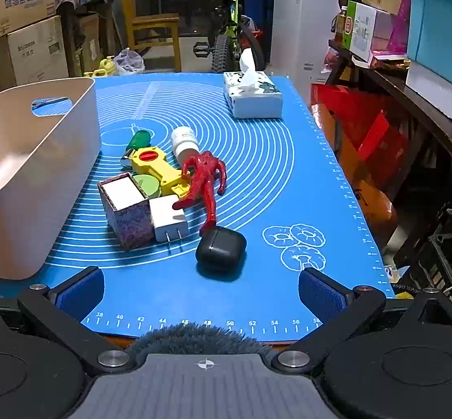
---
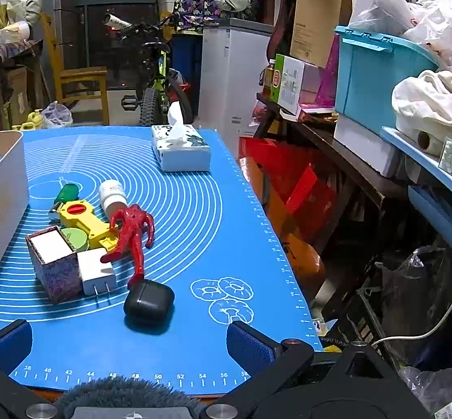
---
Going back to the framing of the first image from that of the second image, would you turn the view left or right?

Left

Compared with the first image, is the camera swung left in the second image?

No

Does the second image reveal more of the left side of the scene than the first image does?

No

